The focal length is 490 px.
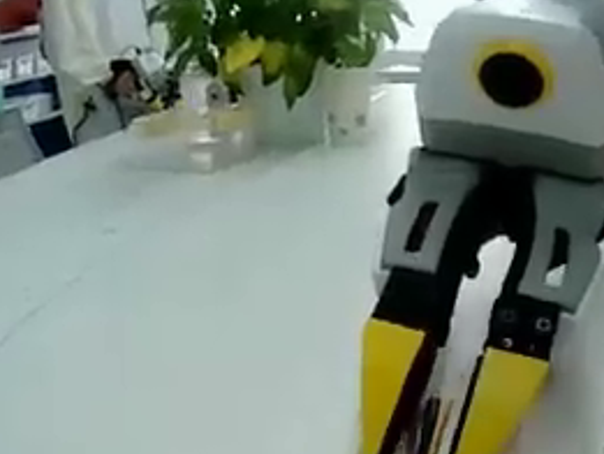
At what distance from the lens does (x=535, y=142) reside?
16.8cm

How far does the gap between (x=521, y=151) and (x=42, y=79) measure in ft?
20.511

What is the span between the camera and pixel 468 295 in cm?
27.3

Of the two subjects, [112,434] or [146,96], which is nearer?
[112,434]

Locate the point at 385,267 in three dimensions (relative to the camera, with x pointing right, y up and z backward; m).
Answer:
(0.030, -0.015, -0.177)

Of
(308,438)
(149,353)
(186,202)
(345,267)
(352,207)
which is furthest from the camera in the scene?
(186,202)

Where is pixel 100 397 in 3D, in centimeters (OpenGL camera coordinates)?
(-10.1, -7.8, -21.5)

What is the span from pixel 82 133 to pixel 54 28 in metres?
0.349

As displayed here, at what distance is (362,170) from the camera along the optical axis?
561mm

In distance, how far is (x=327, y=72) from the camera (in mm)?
660

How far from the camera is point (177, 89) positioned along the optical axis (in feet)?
2.669

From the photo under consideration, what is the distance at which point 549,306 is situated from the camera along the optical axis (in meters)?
0.146

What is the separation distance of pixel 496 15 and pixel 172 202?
414 millimetres

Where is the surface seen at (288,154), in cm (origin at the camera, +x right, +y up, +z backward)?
(-2.1, 10.2, -68.2)

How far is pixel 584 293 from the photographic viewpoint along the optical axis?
0.147m

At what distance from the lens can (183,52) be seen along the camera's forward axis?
0.693m

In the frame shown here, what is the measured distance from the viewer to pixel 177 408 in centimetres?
20.3

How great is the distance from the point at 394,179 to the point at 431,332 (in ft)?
1.218

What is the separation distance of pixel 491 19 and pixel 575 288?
0.101 meters

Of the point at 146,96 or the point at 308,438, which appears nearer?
the point at 308,438

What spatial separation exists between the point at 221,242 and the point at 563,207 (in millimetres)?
273

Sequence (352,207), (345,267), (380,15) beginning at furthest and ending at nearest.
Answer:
1. (380,15)
2. (352,207)
3. (345,267)

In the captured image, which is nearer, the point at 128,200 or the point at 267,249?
the point at 267,249
